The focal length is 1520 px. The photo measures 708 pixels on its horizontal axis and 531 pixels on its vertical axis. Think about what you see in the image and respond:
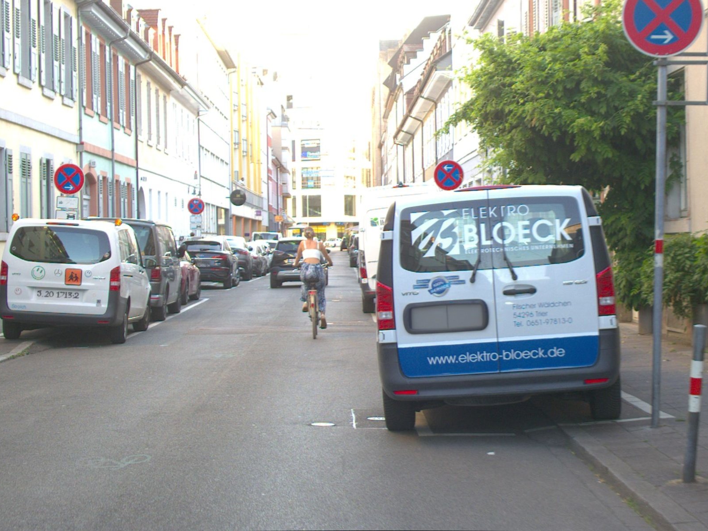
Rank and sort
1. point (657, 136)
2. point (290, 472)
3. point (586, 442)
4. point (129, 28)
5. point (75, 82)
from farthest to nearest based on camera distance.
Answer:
point (129, 28) > point (75, 82) > point (657, 136) > point (586, 442) > point (290, 472)

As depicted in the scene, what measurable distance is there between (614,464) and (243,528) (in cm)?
303

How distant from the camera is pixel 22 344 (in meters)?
22.5

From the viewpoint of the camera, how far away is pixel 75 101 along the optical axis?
38897mm

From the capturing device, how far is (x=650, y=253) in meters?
20.9

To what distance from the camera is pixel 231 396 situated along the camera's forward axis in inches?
583

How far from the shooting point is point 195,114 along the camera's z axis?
226 feet

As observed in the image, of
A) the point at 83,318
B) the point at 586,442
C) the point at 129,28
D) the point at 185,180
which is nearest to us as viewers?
the point at 586,442

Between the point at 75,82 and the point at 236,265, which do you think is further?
the point at 236,265

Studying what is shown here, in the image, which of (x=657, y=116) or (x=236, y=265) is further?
(x=236, y=265)

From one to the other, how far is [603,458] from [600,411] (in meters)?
1.32

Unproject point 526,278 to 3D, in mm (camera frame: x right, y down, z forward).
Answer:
(1265, 95, 11101)

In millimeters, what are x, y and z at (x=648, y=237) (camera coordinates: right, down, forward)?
(4052, -376, 20828)

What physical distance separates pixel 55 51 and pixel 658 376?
946 inches

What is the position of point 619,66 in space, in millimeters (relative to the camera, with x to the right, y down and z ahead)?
(3519, -2629, 20074)

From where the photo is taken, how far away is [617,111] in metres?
19.4

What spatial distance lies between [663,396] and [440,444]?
3.05 metres

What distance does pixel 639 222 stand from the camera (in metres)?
20.7

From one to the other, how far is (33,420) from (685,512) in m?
6.71

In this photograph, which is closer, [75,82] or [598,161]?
[598,161]

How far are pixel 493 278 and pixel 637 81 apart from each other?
9.02 metres

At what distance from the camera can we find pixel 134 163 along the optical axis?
49195 mm

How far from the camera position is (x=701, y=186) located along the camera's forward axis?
20.1 m
